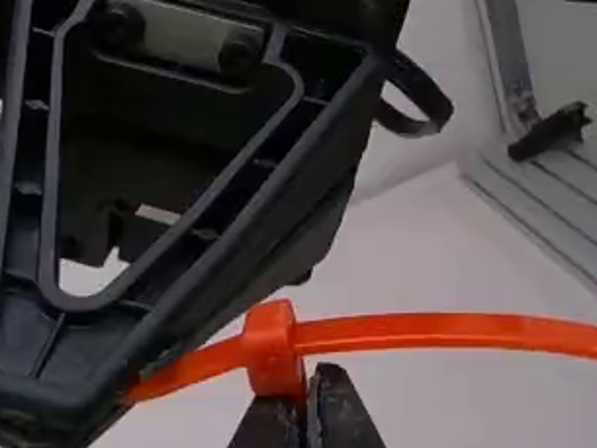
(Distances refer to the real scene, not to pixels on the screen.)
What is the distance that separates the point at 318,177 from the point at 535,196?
2.503ft

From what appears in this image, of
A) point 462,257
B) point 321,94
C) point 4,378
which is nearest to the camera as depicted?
point 4,378

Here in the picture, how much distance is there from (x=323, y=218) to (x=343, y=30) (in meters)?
0.033

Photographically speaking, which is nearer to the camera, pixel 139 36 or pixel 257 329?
pixel 257 329

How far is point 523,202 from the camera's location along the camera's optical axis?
0.843m

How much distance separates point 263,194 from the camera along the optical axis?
10.7cm

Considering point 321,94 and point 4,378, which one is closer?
point 4,378

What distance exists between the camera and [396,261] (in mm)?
870

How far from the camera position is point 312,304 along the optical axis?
85.6cm

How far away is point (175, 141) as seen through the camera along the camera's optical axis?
13.5cm

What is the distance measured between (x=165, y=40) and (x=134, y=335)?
59 mm

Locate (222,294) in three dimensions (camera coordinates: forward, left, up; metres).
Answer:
(0.105, 0.010, -0.009)

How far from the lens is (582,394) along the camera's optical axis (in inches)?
25.36

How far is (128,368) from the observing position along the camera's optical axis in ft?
0.292

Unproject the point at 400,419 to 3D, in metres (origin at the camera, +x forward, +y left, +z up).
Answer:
(0.683, -0.088, -0.167)

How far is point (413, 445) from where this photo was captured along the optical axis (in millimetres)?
657

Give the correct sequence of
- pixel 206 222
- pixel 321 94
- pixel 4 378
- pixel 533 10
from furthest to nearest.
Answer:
pixel 533 10, pixel 321 94, pixel 206 222, pixel 4 378

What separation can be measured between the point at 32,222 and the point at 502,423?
0.604 meters

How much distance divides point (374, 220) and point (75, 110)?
835 millimetres

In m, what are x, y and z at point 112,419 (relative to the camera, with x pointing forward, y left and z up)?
(0.089, 0.021, -0.022)

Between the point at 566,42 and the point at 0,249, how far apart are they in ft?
3.181

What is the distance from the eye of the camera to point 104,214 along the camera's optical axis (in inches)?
6.36

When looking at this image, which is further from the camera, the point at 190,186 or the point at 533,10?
the point at 533,10
